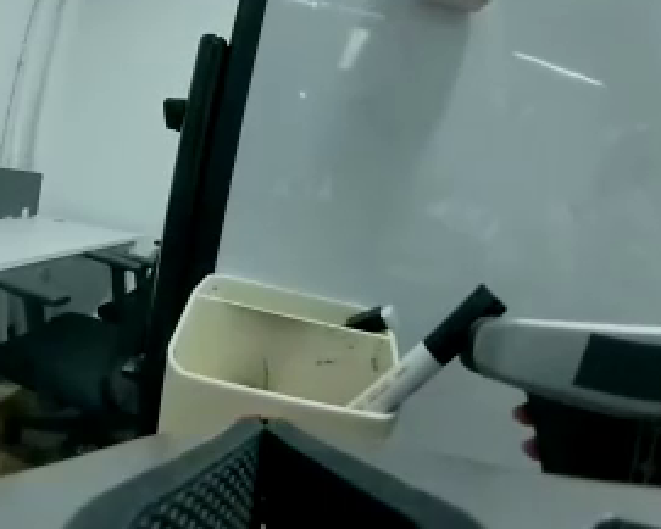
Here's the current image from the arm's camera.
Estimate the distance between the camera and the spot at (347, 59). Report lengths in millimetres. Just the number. 241
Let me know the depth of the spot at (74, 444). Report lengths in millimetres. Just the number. 1053
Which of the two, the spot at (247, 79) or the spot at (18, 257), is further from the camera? spot at (18, 257)
